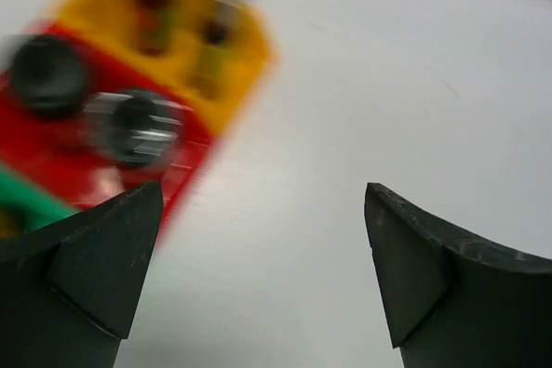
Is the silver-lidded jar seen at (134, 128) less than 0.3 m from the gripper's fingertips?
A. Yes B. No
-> A
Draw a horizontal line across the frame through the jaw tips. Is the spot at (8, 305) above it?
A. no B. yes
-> A
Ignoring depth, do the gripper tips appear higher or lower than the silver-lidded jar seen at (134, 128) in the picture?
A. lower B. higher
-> A
